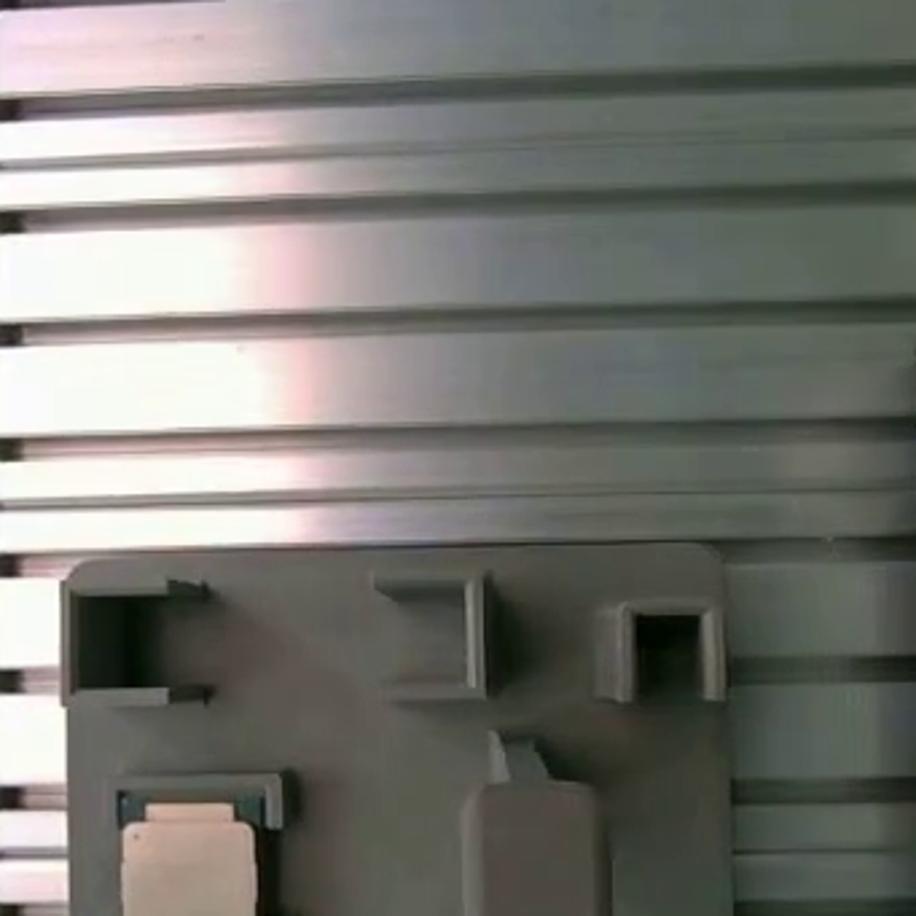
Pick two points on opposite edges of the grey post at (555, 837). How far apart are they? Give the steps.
True size ≈ 2.8 cm
Edges: (464, 841), (606, 836)
Size in the image = √((606 − 464)² + (841 − 836)²) = 142 px
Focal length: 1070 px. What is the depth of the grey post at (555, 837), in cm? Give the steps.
Depth = focal length × true size ÷ size in the image = 1070 × 2.8 ÷ 142 = 21.1 cm
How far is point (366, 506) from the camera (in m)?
0.359
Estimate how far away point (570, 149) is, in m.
0.358
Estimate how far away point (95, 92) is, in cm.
36.9
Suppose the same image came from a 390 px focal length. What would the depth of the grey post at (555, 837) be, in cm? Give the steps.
Depth = focal length × true size ÷ size in the image = 390 × 2.8 ÷ 142 = 7.7 cm
